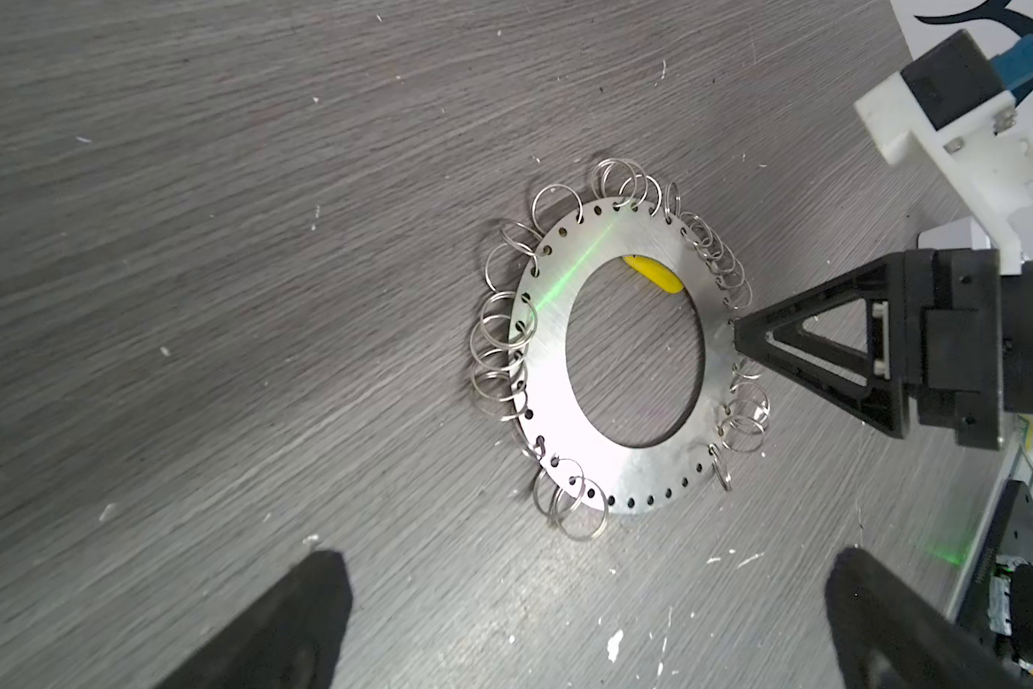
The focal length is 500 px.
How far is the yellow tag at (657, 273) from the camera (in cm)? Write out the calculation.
True size ≈ 3.2 cm
Edge pixels: (633, 256), (681, 290)
Size in the image = √((681 − 633)² + (290 − 256)²) = 59 px
Depth = focal length × true size ÷ size in the image = 500 × 3.2 ÷ 59 = 27.1 cm
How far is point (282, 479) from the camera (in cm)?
16.2
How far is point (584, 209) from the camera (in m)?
0.239
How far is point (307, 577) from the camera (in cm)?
8.4
